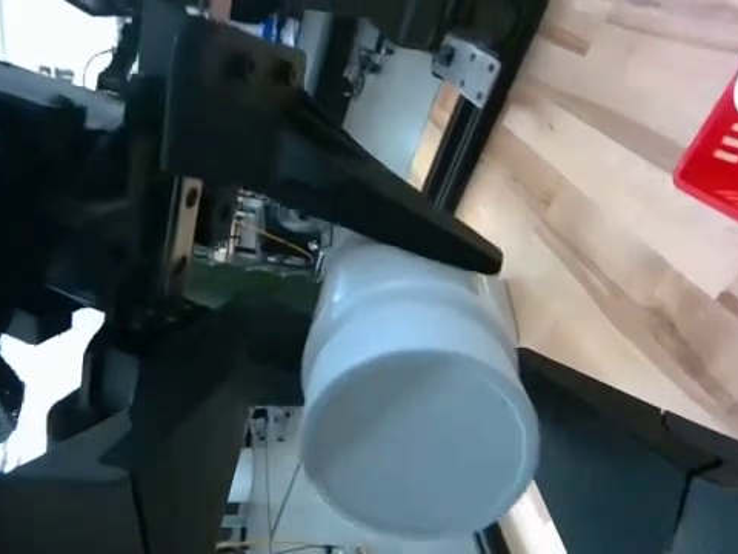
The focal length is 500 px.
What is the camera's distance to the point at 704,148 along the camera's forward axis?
26.6cm

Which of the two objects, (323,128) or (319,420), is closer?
(319,420)

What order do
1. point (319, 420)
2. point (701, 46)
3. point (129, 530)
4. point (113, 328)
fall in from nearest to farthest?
1. point (129, 530)
2. point (319, 420)
3. point (113, 328)
4. point (701, 46)

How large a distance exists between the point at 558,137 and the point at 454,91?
0.665ft

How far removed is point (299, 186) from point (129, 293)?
0.06m

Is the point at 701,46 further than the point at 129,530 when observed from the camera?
Yes

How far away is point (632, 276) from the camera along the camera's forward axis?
1.181ft

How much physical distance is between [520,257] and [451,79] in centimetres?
24.9

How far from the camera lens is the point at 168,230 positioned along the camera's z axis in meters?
0.13

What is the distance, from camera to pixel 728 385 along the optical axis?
0.953ft

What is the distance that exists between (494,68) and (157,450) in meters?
0.54

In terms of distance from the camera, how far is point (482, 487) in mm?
80

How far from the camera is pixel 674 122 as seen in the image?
13.60 inches

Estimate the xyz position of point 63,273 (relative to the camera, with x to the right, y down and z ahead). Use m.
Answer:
(-0.076, -0.001, 0.119)

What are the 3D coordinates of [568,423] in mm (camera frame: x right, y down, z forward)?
(33, 24, 84)

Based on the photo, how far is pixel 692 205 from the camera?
12.79 inches

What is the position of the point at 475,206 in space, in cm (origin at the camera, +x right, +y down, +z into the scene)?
(11.8, -7.8, 56.6)

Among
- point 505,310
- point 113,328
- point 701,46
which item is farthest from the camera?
point 505,310

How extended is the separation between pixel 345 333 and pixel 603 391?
4.4cm

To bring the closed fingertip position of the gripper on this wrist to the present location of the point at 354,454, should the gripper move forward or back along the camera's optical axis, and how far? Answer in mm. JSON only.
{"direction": "back", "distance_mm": 31}

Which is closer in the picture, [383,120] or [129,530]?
[129,530]

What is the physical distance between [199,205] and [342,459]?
0.288 feet

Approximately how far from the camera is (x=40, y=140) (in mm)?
107

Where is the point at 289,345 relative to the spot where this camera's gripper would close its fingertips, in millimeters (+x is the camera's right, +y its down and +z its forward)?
(-23, -2, 21)

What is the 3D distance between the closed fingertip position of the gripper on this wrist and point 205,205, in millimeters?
71

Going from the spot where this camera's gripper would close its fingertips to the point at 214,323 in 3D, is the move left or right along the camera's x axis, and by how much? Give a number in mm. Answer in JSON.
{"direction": "left", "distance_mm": 45}

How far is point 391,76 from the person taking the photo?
2.92 m
